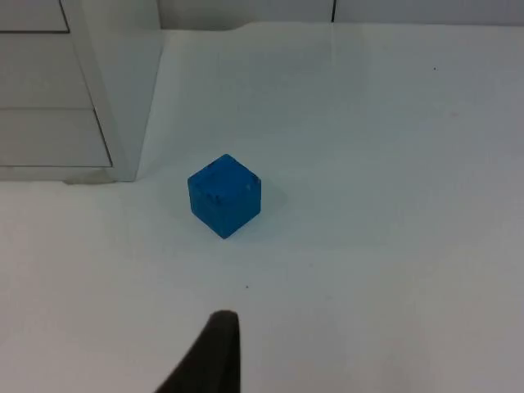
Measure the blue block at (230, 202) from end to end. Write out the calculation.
Actual size ≈ 6.7 cm
Endpoints: (204, 168), (246, 222)
Apparent size = √((246 − 204)² + (222 − 168)²) = 68 px
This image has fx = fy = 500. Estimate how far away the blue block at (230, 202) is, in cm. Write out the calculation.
Depth = focal length × actual size / apparent size = 500 × 6.7 / 68 = 49.3 cm
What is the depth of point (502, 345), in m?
0.410
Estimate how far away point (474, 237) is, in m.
0.480
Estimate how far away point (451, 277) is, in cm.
45.1
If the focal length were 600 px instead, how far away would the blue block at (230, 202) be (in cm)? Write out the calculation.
Depth = focal length × actual size / apparent size = 600 × 6.7 / 68 = 59.1 cm
